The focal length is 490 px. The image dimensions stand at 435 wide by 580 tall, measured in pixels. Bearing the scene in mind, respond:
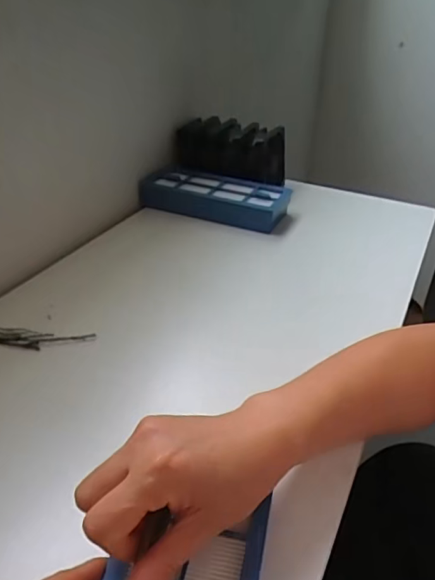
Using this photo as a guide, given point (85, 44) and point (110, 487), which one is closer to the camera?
point (110, 487)

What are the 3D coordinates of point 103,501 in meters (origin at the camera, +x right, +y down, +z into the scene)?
(-0.058, 0.107, 0.240)

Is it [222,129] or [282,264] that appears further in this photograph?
[222,129]

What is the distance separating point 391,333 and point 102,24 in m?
0.545

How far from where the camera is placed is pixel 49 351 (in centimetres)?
45.8

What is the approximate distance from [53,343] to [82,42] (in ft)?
1.462

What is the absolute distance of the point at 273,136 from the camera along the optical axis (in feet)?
2.475

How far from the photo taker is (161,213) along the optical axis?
28.20 inches

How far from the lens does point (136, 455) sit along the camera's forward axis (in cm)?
25.3

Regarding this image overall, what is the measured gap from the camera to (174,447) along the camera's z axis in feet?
0.830

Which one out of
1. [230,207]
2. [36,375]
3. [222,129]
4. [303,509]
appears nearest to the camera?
[303,509]

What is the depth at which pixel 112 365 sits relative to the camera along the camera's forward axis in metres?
0.465

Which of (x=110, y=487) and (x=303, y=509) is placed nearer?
(x=110, y=487)

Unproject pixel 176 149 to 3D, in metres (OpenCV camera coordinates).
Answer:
(-0.068, -0.229, 0.835)

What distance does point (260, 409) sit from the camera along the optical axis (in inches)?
12.01

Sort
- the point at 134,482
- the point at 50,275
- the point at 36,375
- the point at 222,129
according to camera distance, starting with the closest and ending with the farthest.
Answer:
the point at 134,482 < the point at 36,375 < the point at 50,275 < the point at 222,129

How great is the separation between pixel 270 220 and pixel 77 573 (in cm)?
50.7

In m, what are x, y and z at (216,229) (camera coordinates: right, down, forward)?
(-0.001, -0.082, 0.691)

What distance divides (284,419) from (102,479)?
113 mm

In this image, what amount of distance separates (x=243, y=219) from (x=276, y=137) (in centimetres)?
16.6

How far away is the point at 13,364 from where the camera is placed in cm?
44.7

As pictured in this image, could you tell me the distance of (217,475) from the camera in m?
0.250

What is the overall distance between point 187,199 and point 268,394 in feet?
1.436
